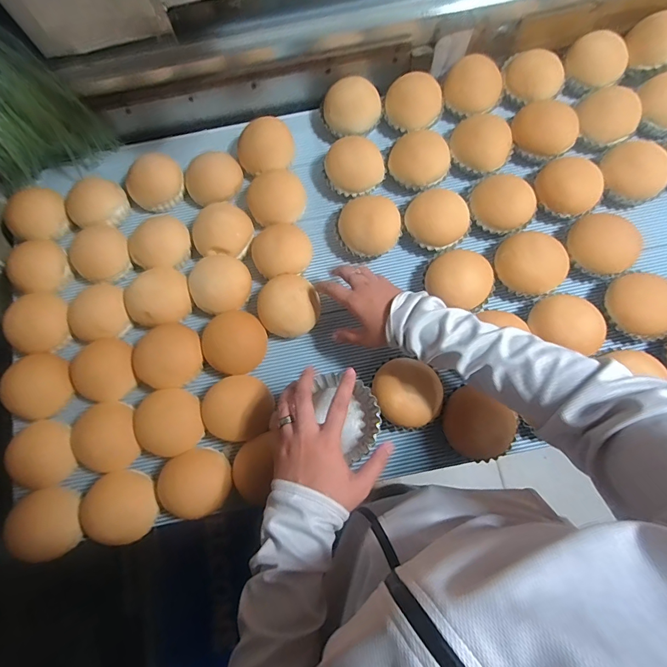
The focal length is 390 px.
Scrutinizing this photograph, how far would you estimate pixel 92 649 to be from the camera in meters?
1.146

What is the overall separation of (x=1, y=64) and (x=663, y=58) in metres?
0.945

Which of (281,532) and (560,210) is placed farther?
(560,210)

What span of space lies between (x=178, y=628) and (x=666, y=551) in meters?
1.333

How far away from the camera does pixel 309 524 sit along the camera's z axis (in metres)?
0.351

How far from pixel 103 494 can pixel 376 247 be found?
492mm

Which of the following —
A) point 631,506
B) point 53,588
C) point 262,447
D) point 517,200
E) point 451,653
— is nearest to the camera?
point 451,653

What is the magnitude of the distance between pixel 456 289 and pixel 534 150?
0.270 metres

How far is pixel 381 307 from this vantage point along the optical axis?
0.461 m

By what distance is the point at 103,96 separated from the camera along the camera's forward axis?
57.9 centimetres

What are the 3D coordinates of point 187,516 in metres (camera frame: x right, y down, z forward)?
(-0.180, 0.225, 0.478)

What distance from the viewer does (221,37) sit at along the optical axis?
0.575 meters

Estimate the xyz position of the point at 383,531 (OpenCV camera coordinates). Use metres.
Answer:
(0.046, 0.182, 0.358)

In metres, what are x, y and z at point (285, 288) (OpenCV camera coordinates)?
(-0.066, -0.062, 0.537)

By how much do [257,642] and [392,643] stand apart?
0.563ft

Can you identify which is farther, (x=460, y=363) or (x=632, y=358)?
(x=632, y=358)

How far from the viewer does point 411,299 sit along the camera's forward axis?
1.501ft

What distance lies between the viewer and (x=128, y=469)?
0.513 m

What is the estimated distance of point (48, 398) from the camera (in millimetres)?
539

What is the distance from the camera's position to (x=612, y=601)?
193 millimetres

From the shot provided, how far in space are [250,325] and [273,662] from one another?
1.206 feet

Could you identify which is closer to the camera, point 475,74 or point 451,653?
point 451,653

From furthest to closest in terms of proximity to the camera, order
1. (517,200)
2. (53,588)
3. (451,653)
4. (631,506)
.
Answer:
(53,588)
(517,200)
(631,506)
(451,653)
